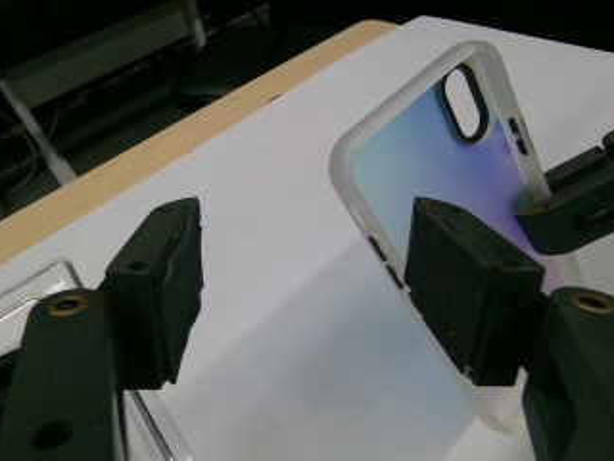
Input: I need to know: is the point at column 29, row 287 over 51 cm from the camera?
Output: No.
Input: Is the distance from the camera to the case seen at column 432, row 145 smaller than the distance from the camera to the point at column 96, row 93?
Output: Yes.
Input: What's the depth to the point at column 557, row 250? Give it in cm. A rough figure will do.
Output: 17
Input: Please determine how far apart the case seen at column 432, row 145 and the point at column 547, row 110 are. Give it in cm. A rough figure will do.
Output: 33
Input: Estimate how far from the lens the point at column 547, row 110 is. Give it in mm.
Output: 411
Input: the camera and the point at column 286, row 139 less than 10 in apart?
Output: No.
